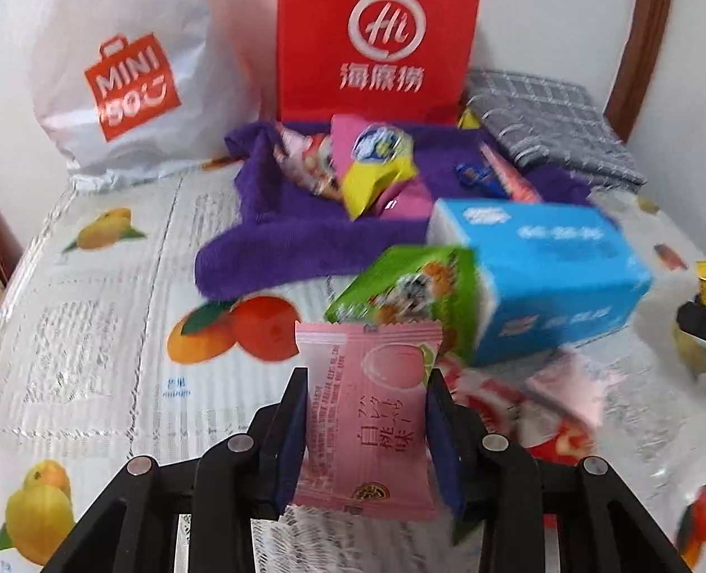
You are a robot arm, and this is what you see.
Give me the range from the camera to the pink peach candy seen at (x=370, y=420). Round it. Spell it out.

Ten centimetres.

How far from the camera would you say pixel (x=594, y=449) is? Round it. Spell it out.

Fifteen centimetres.

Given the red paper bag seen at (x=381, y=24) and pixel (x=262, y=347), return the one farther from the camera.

The red paper bag seen at (x=381, y=24).

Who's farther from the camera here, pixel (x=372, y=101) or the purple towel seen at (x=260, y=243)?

Pixel (x=372, y=101).

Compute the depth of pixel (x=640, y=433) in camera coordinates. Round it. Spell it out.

Fifteen centimetres.

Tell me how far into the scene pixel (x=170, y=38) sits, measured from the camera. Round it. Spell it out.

Twenty-two centimetres.

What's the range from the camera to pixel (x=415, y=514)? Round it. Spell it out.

Nine centimetres.

